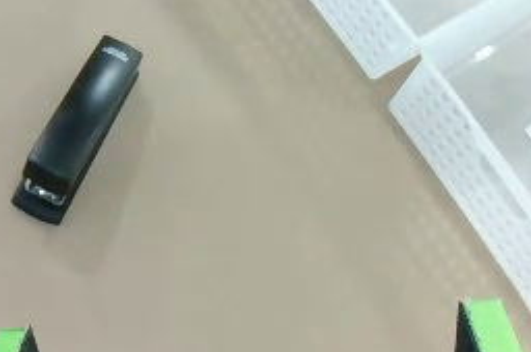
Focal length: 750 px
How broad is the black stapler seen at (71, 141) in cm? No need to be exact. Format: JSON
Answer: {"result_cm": 3}
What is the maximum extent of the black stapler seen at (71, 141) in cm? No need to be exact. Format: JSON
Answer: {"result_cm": 12}
